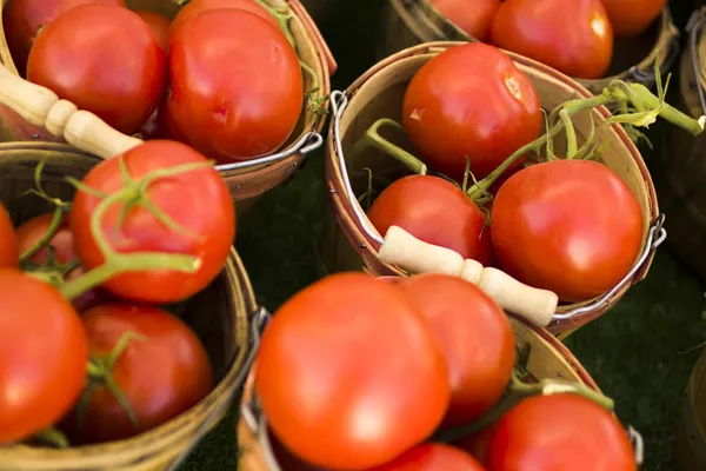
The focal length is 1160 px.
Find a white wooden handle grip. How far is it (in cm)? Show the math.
Position in the image: (471, 273)
Opposite edges: (386, 240), (553, 311)
Span in pixels = √((553 − 386)² + (311 − 240)²) = 181 px
Real span ≈ 8.1 cm
Distance = focal length × real span / span in pixels = 1160 × 8.1 / 181 = 51.9 cm
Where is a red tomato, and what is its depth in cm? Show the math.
Position in the image: (148, 231)
Opposite edges: (73, 205), (234, 236)
Span in pixels = √((234 − 73)² + (236 − 205)²) = 164 px
Real span ≈ 6.5 cm
Distance = focal length × real span / span in pixels = 1160 × 6.5 / 164 = 46.0 cm
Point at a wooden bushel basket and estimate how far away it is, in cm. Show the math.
Position in the image: (388, 101)
Opposite edges: (327, 146), (657, 203)
Span in pixels = √((657 − 327)² + (203 − 146)²) = 335 px
Real span ≈ 18.0 cm
Distance = focal length × real span / span in pixels = 1160 × 18.0 / 335 = 62.3 cm
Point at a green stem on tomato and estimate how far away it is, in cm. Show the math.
Position in the image: (387, 146)
Opposite edges: (363, 134), (426, 166)
Span in pixels = √((426 − 363)² + (166 − 134)²) = 71 px
Real span ≈ 3.8 cm
Distance = focal length × real span / span in pixels = 1160 × 3.8 / 71 = 62.1 cm
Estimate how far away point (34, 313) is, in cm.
42.1
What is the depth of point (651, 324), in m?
0.768
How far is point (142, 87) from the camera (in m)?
0.538
